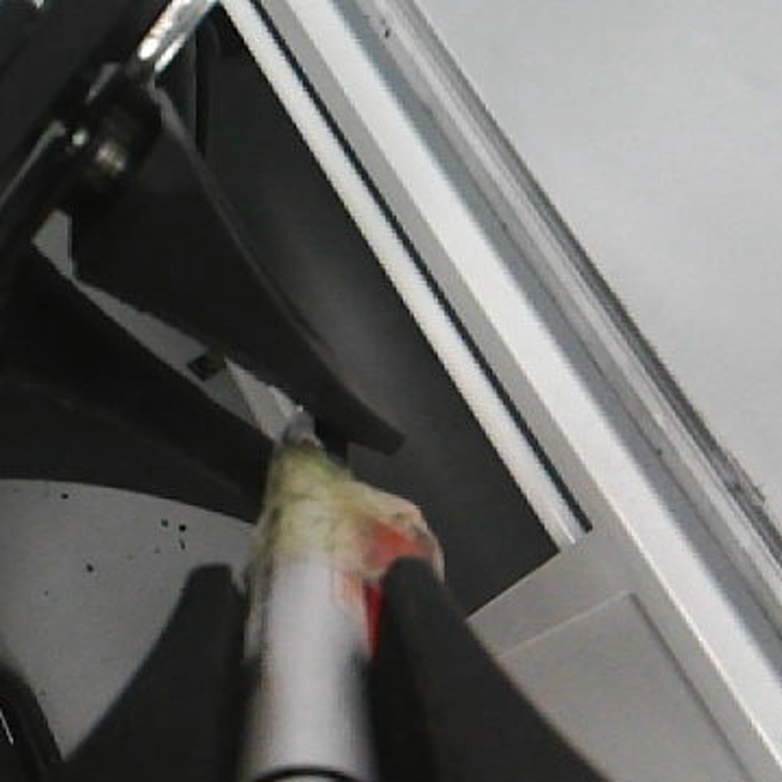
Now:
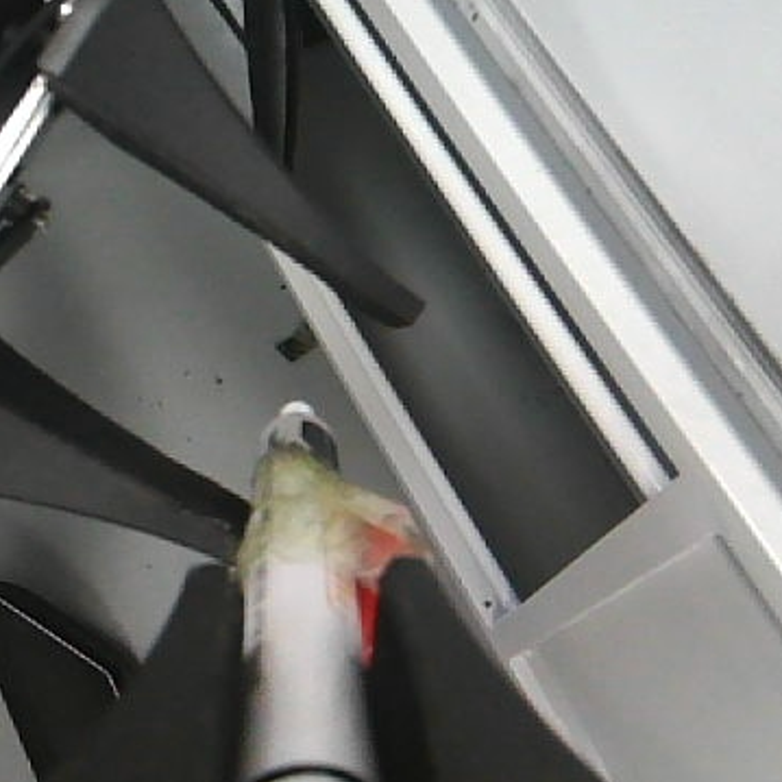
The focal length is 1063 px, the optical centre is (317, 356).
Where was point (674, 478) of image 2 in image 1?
[588, 531]
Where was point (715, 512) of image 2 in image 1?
[630, 571]
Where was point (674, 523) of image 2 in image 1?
[587, 577]
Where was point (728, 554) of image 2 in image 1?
[642, 613]
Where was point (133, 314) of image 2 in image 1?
hidden
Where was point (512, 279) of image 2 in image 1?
[424, 314]
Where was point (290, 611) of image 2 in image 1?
moved
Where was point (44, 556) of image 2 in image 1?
out of view
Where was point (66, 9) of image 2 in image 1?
moved
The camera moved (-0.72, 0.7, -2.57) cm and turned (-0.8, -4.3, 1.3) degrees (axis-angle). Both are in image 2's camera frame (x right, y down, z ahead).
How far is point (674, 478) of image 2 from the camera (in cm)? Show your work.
Same point in image 1: (588, 531)
Lens distortion: small
Corrected for the turn = (588, 531) rotated by (0.8, 4.3, -1.3) degrees = (678, 512)
Parallax in y = 512 - 478 = 34 px
Pixels from centre = 512 - 356 = 156 px
Depth = (focal length × move down - pixels from centre × move ahead) / parallax = (1063 × 0.7 - 156 × (-2.57)) / 34 = (744.1 - (-400.92)) / 34 = 1145.02 / 34 = 33.7 cm
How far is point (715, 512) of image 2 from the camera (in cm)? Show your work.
Same point in image 1: (630, 571)
Lens distortion: small
Corrected for the turn = (630, 571) rotated by (0.8, 4.3, -1.3) degrees = (723, 553)
Parallax in y = 553 - 512 = 41 px
Pixels from centre = 553 - 356 = 197 px
Depth = (focal length × move down - pixels from centre × move ahead) / parallax = (1063 × 0.7 - 197 × (-2.57)) / 41 = (744.1 - (-506.29)) / 41 = 1250.39 / 41 = 30.5 cm
